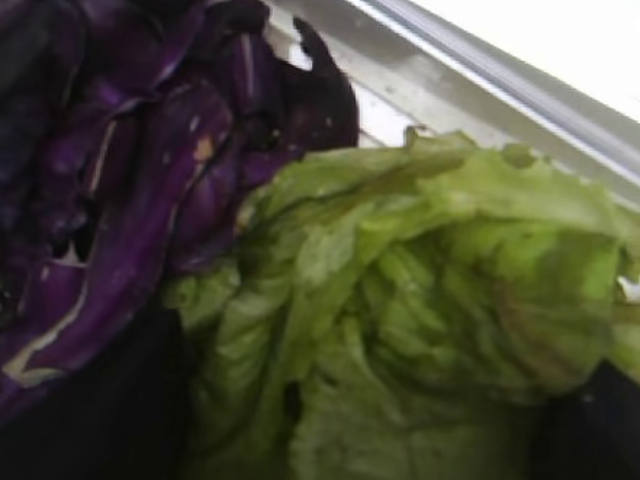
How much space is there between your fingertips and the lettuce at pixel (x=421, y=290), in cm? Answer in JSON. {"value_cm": 3.3}
